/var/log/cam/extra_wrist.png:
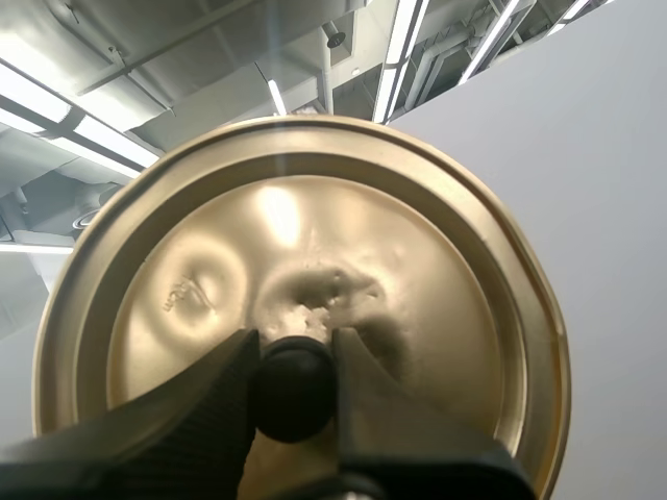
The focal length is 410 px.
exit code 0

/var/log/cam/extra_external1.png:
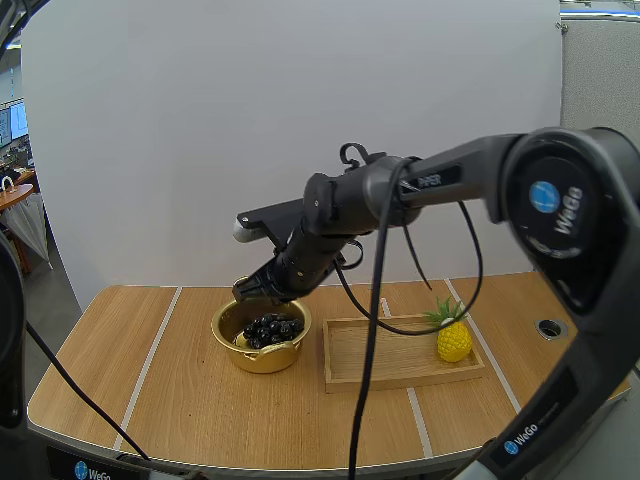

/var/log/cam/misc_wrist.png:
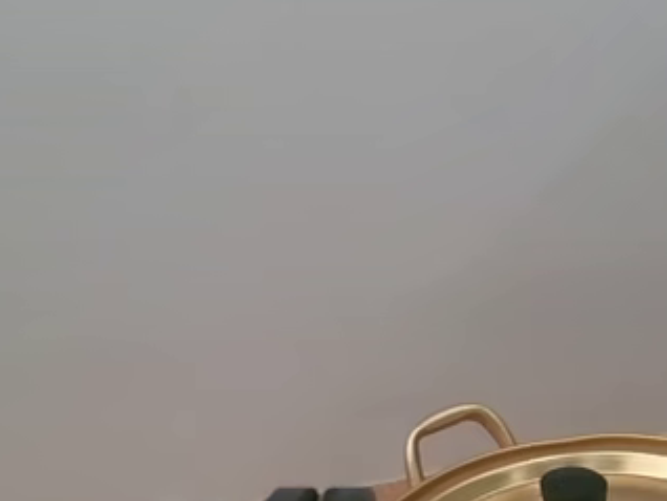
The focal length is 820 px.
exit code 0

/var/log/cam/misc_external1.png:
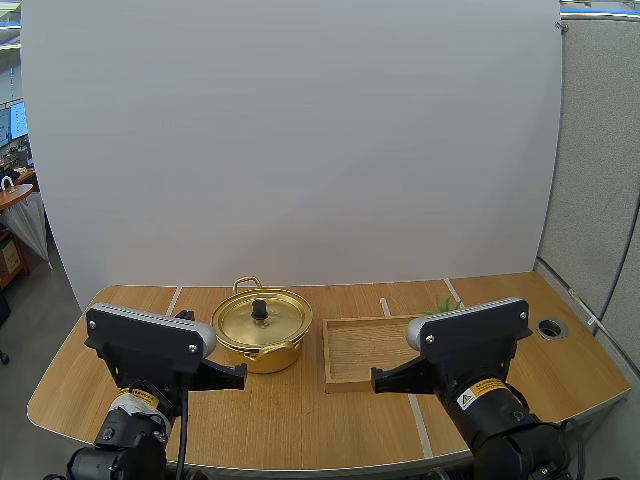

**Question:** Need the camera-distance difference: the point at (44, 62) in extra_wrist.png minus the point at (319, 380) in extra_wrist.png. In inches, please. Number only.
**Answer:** 57.6

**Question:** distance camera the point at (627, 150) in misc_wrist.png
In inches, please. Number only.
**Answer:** 19.8

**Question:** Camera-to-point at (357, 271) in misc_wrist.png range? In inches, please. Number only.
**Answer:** 20.8

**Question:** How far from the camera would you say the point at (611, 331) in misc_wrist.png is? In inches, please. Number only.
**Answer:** 21.2

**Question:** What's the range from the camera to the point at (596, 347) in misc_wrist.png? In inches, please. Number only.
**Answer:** 21.3

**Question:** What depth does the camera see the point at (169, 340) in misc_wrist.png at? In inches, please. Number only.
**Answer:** 21.3

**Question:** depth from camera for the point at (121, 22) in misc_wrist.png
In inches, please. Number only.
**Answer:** 18.9

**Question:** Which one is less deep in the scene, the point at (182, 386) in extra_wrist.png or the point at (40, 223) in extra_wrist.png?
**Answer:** point at (182, 386) in extra_wrist.png

